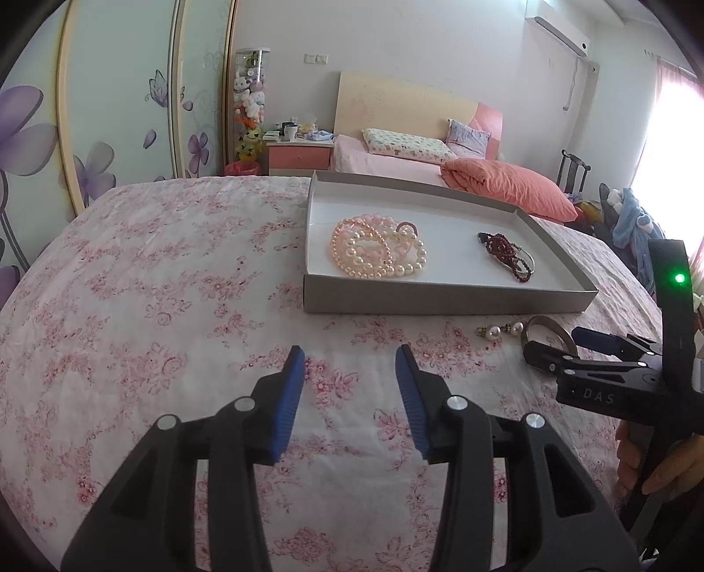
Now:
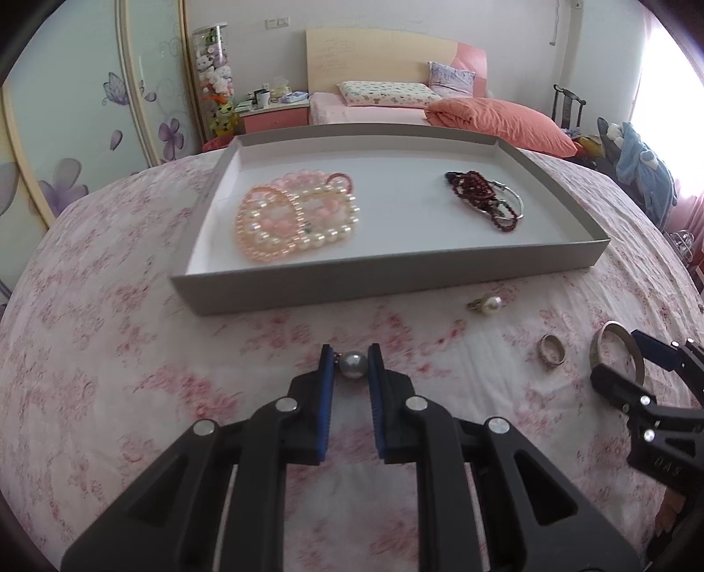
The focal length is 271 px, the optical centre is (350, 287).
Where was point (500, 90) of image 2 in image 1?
[511, 152]
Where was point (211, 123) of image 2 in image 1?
[237, 146]
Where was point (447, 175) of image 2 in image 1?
[479, 234]
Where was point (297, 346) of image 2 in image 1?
[395, 343]
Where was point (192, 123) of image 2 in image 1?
[218, 142]
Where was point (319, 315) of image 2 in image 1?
[407, 323]
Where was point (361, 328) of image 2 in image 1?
[437, 335]
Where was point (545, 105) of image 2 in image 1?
[552, 169]
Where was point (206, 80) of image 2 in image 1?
[240, 102]
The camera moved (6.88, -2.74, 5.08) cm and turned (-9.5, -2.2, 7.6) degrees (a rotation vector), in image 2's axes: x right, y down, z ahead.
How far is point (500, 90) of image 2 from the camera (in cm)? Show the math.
In image 1: (511, 152)
Lens distortion: too large to triangulate
Depth ≈ 176.7 cm
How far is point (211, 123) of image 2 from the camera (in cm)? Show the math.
In image 1: (237, 146)
Lens distortion: too large to triangulate
Depth ≈ 155.0 cm
